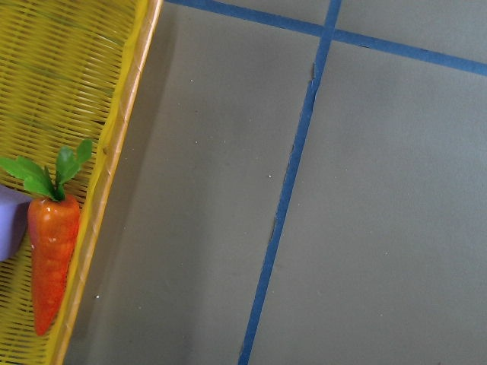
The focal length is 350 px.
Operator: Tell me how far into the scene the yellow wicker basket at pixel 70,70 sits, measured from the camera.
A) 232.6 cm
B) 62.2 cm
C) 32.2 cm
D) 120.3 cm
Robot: C
